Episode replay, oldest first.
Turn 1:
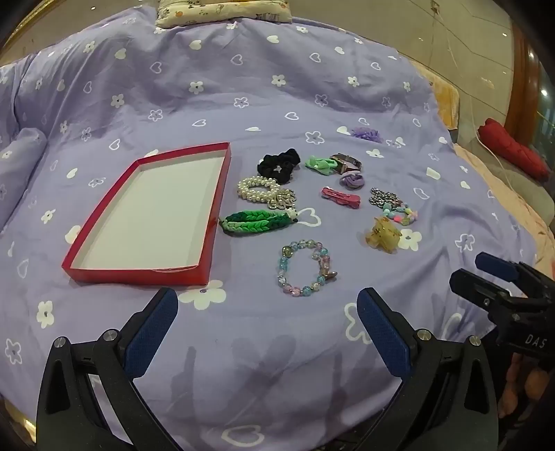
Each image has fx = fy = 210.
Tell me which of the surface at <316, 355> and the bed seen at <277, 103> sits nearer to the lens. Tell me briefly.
The closer one is the surface at <316, 355>.
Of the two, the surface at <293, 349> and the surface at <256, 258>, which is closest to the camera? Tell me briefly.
The surface at <293, 349>, by the look of it.
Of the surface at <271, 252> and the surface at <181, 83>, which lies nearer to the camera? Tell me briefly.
That's the surface at <271, 252>.
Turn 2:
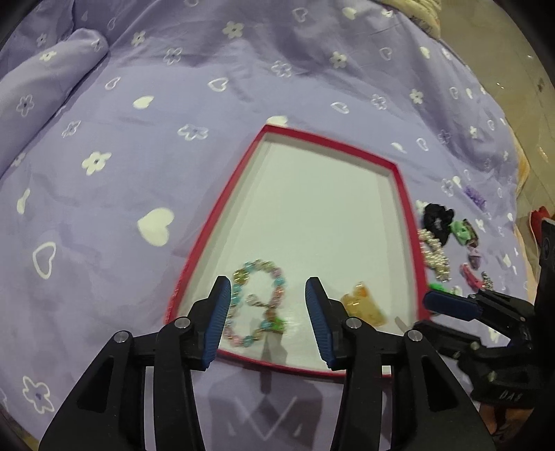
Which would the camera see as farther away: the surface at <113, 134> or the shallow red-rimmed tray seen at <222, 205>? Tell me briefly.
The surface at <113, 134>, it's more distant.
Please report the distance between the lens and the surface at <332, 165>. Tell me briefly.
11 inches or so.
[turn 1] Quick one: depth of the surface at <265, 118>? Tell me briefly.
20 inches.
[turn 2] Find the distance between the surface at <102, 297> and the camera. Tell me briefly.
The camera is 5 inches from the surface at <102, 297>.
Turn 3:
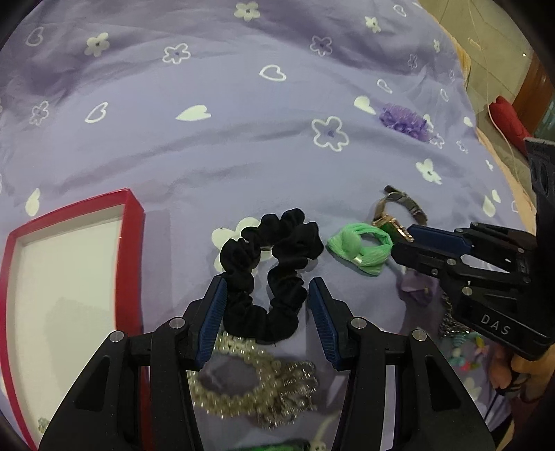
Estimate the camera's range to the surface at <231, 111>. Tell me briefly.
Maybe 8 inches.
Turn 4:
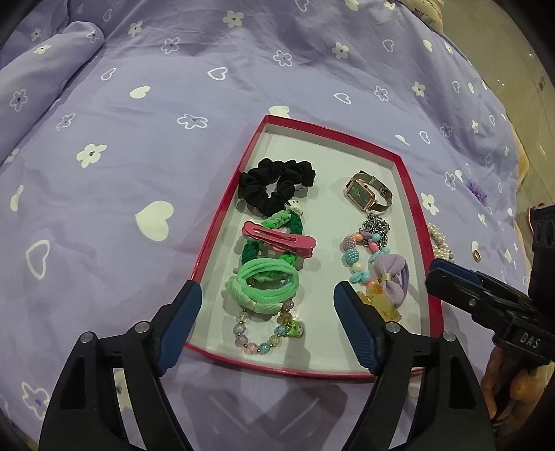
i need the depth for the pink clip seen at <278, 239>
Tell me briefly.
About 6 inches.
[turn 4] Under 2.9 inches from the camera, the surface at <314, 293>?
nope
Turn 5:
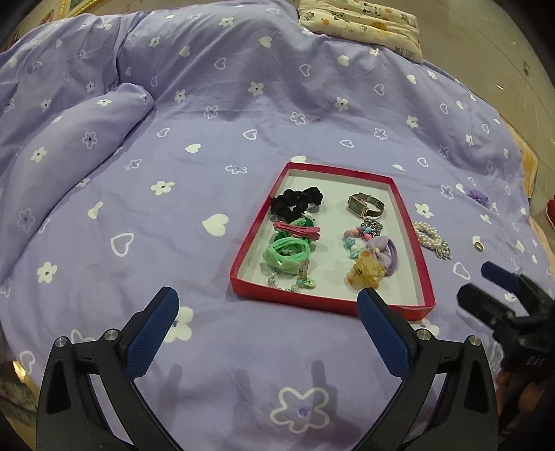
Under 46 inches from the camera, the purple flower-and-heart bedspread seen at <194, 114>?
yep
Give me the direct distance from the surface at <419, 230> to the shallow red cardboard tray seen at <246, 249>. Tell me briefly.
Straight line: 11 inches.
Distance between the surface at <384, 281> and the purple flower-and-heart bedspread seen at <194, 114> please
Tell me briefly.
It comes to 24 inches.
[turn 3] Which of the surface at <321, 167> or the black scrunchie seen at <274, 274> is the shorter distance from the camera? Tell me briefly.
The black scrunchie seen at <274, 274> is closest.
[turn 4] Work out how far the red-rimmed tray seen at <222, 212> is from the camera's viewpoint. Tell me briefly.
It's roughly 7 inches from the lens.
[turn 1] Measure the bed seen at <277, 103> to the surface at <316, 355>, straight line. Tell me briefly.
They're about 24 inches apart.
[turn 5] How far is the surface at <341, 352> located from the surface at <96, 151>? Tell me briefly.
About 24 inches, straight-line.
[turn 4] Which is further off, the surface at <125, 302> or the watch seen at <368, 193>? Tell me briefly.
The watch seen at <368, 193> is the farther one.
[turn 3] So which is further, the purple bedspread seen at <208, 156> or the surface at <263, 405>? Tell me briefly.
My answer is the purple bedspread seen at <208, 156>.
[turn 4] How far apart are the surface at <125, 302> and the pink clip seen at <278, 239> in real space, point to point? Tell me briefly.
Approximately 5 inches.
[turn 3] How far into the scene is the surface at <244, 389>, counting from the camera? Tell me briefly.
Close to 4 inches.
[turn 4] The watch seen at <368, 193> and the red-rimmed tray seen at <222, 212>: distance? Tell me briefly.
They're about 6 inches apart.
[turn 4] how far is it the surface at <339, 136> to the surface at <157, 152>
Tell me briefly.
Around 10 inches, point to point.
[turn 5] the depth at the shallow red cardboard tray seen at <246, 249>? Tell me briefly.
Estimated at 9 inches.
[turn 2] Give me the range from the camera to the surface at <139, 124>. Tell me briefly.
The surface at <139, 124> sits about 10 inches away.
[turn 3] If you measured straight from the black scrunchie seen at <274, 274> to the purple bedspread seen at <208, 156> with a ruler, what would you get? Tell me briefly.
Around 5 inches.
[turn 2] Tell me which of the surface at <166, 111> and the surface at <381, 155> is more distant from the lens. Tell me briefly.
The surface at <381, 155> lies farther out.
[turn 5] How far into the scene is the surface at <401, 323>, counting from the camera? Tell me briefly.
It's roughly 3 inches from the lens.
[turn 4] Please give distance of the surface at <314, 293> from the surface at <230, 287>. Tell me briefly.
About 3 inches.
